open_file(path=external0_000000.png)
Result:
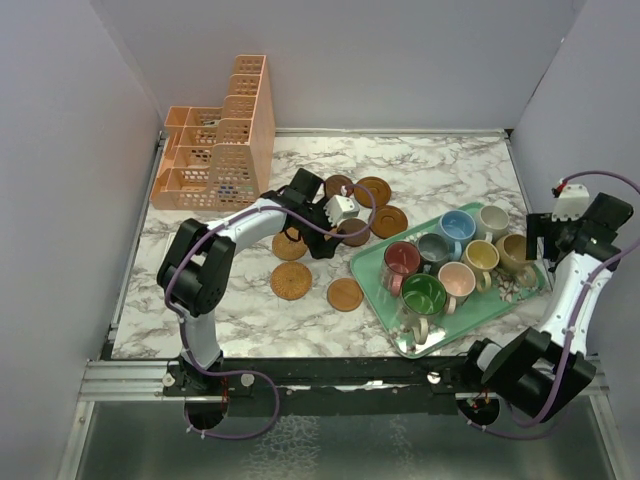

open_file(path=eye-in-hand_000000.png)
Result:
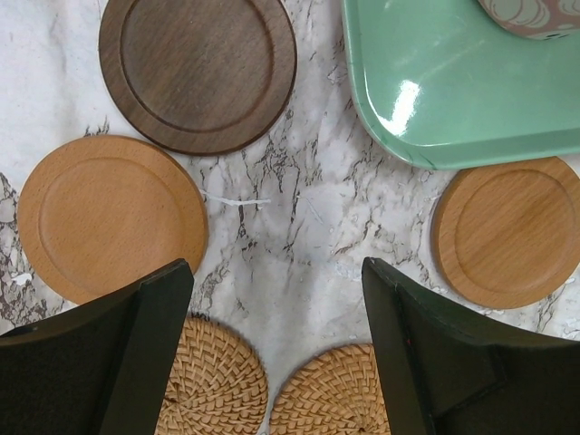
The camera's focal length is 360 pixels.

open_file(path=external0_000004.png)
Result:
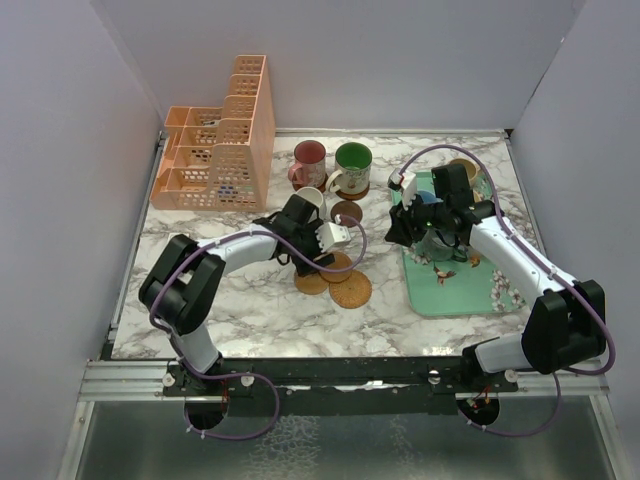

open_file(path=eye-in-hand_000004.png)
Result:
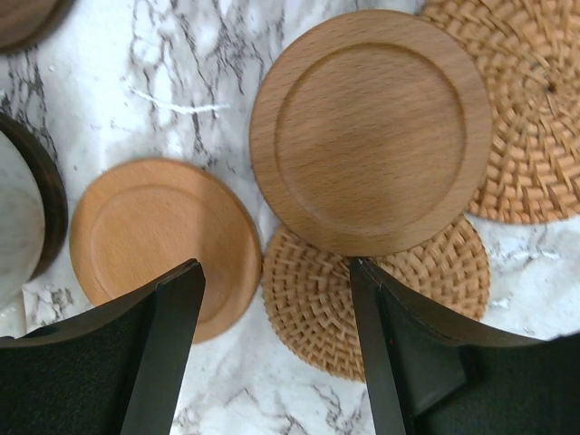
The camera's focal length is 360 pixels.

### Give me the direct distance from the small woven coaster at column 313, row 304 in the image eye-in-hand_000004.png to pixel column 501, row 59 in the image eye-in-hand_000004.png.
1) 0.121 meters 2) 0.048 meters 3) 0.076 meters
1) 0.121 meters

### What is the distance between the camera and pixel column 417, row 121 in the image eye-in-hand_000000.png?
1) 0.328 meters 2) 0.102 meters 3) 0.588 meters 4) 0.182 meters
4) 0.182 meters

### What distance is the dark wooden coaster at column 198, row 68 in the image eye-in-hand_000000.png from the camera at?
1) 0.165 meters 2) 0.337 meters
1) 0.165 meters

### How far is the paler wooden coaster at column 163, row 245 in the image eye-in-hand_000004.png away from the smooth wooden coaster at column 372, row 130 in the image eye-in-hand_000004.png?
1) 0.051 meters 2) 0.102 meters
2) 0.102 meters

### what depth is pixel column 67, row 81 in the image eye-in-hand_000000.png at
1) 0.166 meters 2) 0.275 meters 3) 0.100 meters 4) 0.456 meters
1) 0.166 meters

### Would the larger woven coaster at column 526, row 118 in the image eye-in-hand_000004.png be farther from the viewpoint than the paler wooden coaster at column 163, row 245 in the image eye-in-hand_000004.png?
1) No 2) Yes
1) No

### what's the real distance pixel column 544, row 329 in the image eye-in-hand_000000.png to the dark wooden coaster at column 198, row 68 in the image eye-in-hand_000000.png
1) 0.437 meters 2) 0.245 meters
2) 0.245 meters

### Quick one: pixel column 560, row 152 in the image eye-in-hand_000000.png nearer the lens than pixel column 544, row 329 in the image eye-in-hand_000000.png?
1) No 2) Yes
2) Yes

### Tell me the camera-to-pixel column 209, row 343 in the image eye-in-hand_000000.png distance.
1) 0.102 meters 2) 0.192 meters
2) 0.192 meters

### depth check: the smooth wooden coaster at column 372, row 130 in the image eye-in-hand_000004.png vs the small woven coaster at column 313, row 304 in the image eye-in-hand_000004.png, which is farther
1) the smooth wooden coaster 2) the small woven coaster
2) the small woven coaster

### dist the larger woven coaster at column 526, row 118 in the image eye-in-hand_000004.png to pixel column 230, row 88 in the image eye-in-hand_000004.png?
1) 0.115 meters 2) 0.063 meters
1) 0.115 meters

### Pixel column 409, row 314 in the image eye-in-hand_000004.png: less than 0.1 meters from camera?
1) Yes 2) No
1) Yes

